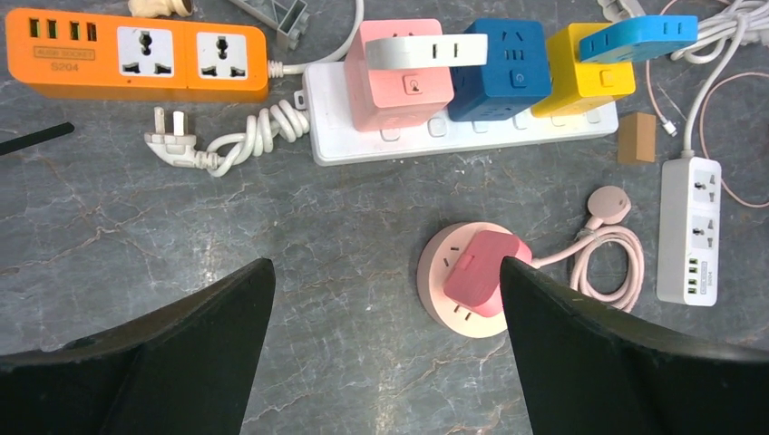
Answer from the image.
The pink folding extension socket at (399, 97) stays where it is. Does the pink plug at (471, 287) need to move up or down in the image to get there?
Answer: up
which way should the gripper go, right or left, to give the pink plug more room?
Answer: left
